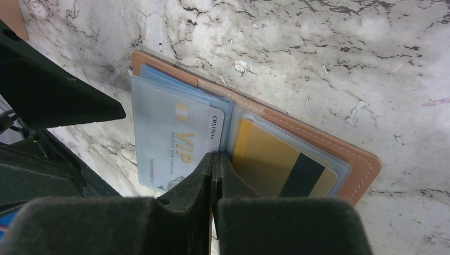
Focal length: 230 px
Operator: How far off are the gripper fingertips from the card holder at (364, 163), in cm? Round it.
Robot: Approximately 8 centimetres
